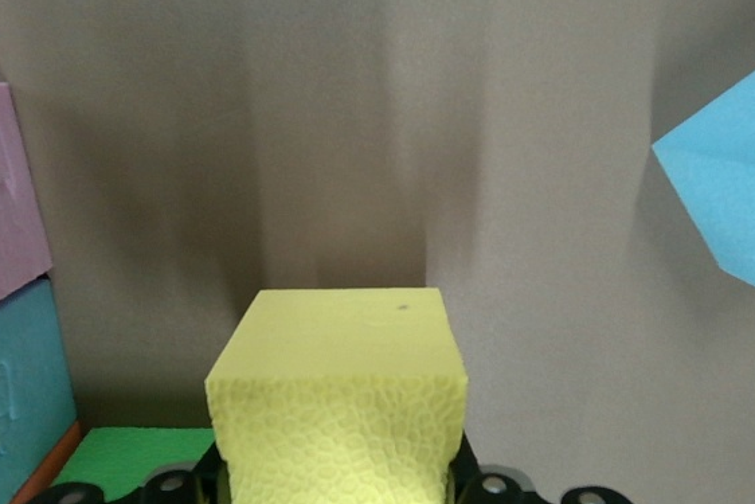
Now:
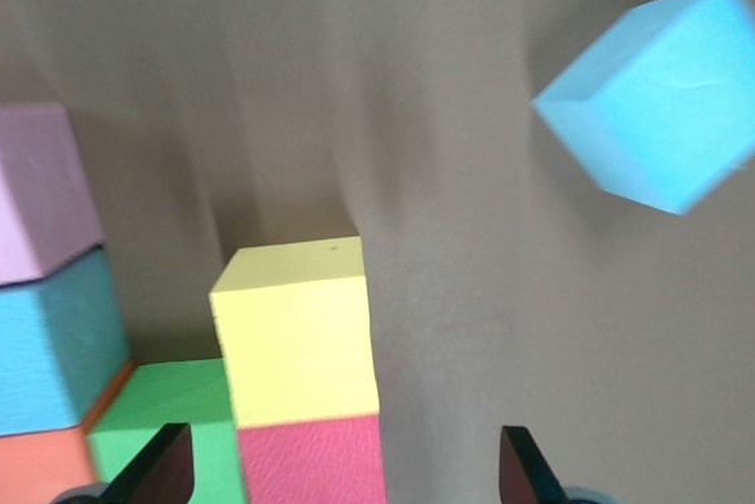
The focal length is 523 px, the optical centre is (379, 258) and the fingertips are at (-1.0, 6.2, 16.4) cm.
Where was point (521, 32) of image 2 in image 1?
[654, 47]
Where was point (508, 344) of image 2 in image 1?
[565, 446]
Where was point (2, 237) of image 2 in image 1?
out of view
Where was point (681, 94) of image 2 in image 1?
out of view
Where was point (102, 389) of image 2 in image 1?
[29, 473]
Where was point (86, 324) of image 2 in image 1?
[11, 391]
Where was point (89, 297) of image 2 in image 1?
[18, 352]
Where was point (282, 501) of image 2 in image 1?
out of view
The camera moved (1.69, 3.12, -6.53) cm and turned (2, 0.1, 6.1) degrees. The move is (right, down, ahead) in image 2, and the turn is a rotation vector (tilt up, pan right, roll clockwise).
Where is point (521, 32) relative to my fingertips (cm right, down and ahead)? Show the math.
Same point in image 1: (654, 47)
Lens distortion: small
With the camera's turn undone = (654, 47) rotated by (-2, -0.1, -6.1) degrees = (626, 41)
Shift in x = 626 - 521 = 105 px
Pixels from centre = 626 - 379 = 247 px
Depth = (focal length * move right - pixels from centre * move ahead) / shift = (523 * 1.69 - 247 * (-6.53)) / 105 = (883.87 - (-1612.91)) / 105 = 2496.78 / 105 = 23.8 cm
Right of the camera = (x - centre x) * depth / focal length = (521 - 379) * 23.8 / 523 = 6.5 cm
Down from the camera = (y - centre y) * depth / focal length = (32 - 258) * 23.8 / 523 = -10.3 cm
Offset = (right, down, depth) - fingertips = (6.5, -10.3, 23.8) - (-1.0, 6.2, 16.4) = (7.5, -16.5, 7.4) cm
Between the fingers? no
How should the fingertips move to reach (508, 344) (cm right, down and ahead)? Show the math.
Same point in image 1: (565, 446)
Lens distortion: small
With the camera's turn undone = (565, 446) rotated by (-2, -0.1, -6.1) degrees = (586, 446)
Shift in y = 446 - 344 = 102 px
Pixels from centre = 446 - 258 = 188 px
Depth = (focal length * move down - pixels from centre * move ahead) / shift = (523 * 3.12 - 188 * (-6.53)) / 102 = (1631.76 - (-1227.64)) / 102 = 2859.4 / 102 = 28.0 cm
Right of the camera = (x - centre x) * depth / focal length = (508 - 379) * 28.0 / 523 = 6.9 cm
Down from the camera = (y - centre y) * depth / focal length = (344 - 258) * 28.0 / 523 = 4.6 cm
Offset = (right, down, depth) - fingertips = (6.9, 4.6, 28.0) - (-1.0, 6.2, 16.4) = (7.9, -1.6, 11.6) cm
Between the fingers? no
